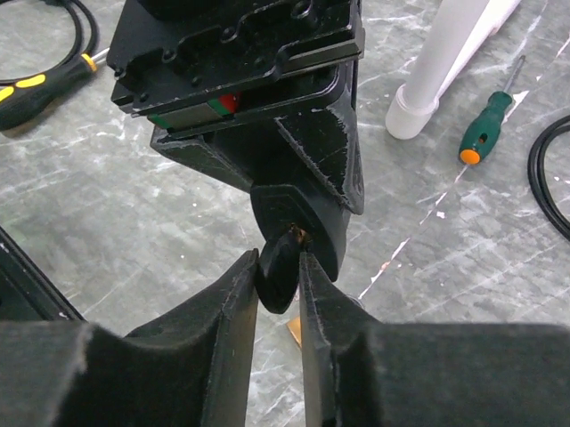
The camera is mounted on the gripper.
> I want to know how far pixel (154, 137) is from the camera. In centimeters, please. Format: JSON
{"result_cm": 13.4}
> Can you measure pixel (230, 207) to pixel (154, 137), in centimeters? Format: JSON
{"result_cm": 19.0}
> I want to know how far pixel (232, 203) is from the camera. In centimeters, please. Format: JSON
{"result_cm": 32.4}
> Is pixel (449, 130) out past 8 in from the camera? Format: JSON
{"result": true}
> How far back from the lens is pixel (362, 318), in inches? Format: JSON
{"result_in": 3.3}
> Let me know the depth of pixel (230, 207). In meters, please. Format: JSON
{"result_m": 0.322}
